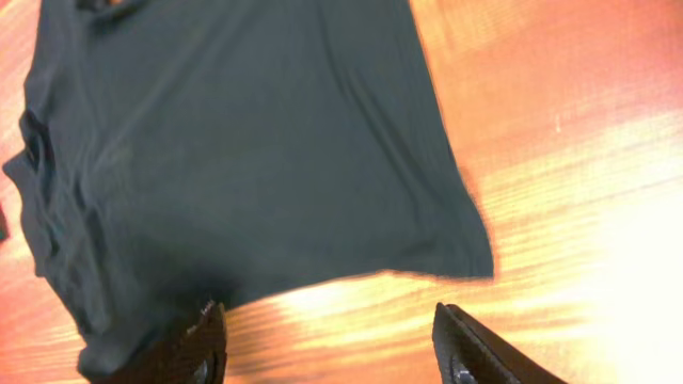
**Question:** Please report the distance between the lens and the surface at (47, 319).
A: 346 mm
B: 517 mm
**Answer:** B: 517 mm

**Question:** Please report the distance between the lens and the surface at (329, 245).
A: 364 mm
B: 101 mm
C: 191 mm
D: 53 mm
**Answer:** A: 364 mm

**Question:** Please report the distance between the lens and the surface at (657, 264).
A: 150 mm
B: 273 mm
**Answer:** B: 273 mm

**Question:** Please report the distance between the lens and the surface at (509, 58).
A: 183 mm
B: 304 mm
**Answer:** B: 304 mm

